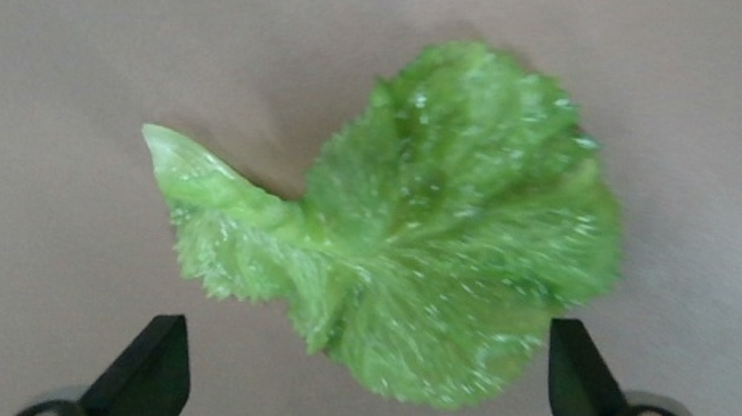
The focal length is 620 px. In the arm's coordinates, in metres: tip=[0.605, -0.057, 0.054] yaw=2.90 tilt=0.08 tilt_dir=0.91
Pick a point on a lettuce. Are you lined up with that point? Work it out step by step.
Lettuce: pixel (418, 225)
Spot straight below the gripper: (383, 269)
Error right in the image ≈ 0.012 m
Error up in the image ≈ 0.016 m
Image right, in the arm's axes = (cos(yaw), sin(yaw)) = (cos(2.90), sin(2.90)) = (-0.971, 0.239)
Image up, in the arm's axes = (-sin(yaw), cos(yaw)) = (-0.239, -0.971)
Move = error right × image right + error up × image up = 0.012 × (-0.971, 0.239) + 0.016 × (-0.239, -0.971) = (-0.015, -0.013) m
Target = tip + move = (0.605, -0.057) + (-0.015, -0.013) = (0.590, -0.070) m
Length of the move = √((-0.015)² + (-0.013)²) = 0.01985 m
Lined up (within 0.02 m)? 0.01985 < 0.02, so yes
